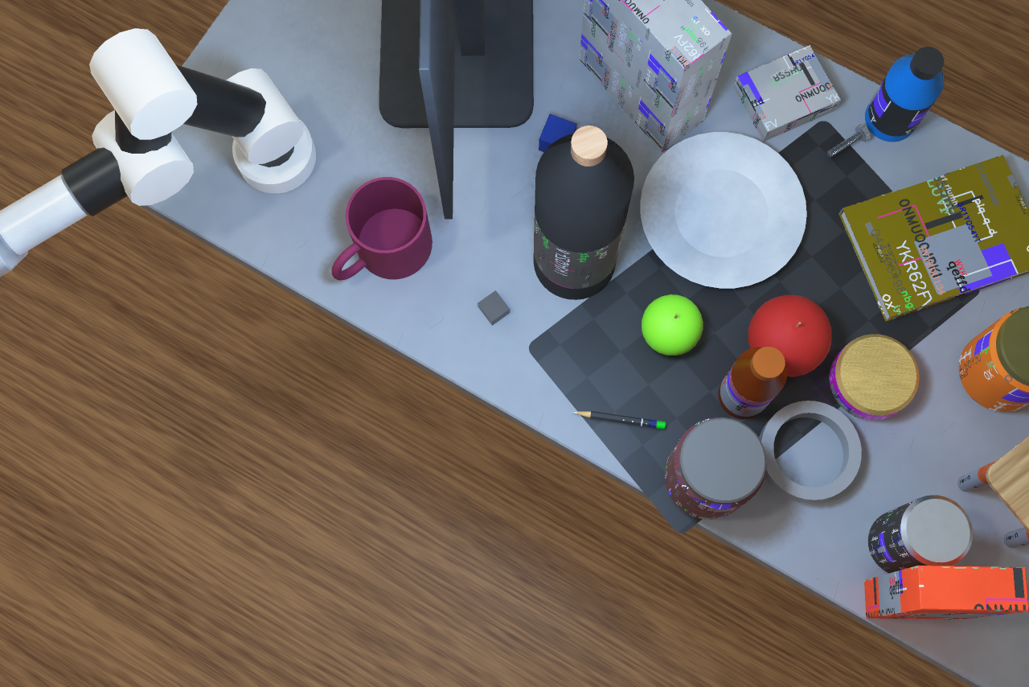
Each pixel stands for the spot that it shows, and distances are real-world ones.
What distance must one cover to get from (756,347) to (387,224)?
41.1cm

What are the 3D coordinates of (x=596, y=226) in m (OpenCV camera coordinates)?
(0.072, -0.104, 1.124)

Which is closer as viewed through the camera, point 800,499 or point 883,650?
point 800,499

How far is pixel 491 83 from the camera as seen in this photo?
1395 mm

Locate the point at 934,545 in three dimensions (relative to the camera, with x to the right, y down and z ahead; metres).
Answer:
(0.383, 0.184, 1.154)

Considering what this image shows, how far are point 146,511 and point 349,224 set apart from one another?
1115 millimetres

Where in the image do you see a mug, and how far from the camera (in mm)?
[386, 227], 1360 mm

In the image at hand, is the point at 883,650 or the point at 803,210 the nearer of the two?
the point at 803,210

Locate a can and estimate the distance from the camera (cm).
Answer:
(920, 534), 115.7 cm

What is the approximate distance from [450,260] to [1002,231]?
0.585 m

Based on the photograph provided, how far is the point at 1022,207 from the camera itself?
1345mm

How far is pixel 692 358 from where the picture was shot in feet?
4.347

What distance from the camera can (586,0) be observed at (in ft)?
4.211

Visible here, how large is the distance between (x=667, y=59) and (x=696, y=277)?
0.240m

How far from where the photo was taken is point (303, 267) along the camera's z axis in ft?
4.440

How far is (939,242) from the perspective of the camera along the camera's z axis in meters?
1.336

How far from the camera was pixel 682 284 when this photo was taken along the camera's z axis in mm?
1345

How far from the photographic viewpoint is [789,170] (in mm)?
1360

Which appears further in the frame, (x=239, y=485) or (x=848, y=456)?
(x=239, y=485)
